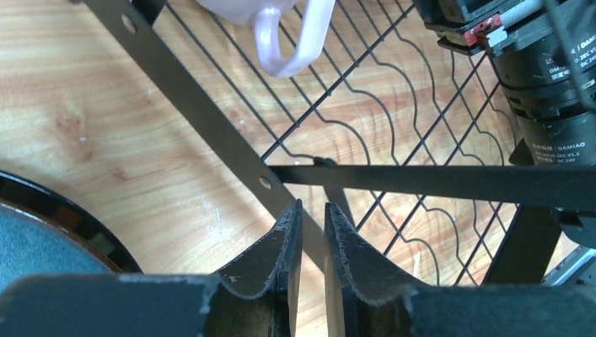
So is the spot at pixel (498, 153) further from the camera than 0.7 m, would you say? No
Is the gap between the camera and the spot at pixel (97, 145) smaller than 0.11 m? No
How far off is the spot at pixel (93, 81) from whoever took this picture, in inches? About 8.0 in
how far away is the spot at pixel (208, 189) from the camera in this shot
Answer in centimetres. About 23.5 cm
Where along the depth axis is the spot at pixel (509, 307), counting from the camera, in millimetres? About 32 mm
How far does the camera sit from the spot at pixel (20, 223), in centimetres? About 14.1 cm
